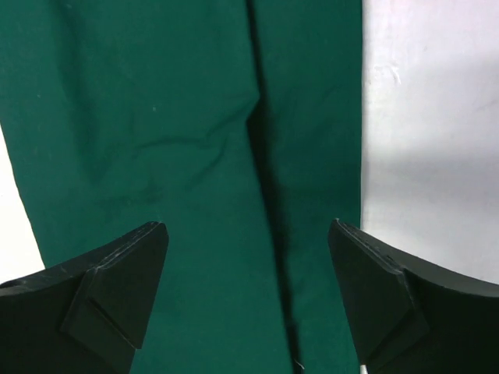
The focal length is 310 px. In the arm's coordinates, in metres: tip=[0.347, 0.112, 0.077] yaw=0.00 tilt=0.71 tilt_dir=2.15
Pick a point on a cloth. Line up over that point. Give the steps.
Cloth: pixel (179, 140)
Going straight down, the gripper lands at: (285, 187)
Error right in the image: about -0.085 m
Error up in the image: about 0.026 m
Image right, in the arm's axes = (cos(yaw), sin(yaw)) = (cos(0.00), sin(0.00)) = (1.000, 0.000)
Image up, in the arm's axes = (-sin(yaw), cos(yaw)) = (0.000, 1.000)
Move = error right * image right + error up * image up = -0.085 * (1.000, 0.000) + 0.026 * (0.000, 1.000) = (-0.085, 0.026) m
New position = tip + move = (0.347, 0.112) + (-0.085, 0.026) = (0.262, 0.138) m
Length of the move = sqrt((-0.085)^2 + 0.026^2) = 0.089 m
Lined up already (within 0.02 m)? 0.089 >= 0.02, so no
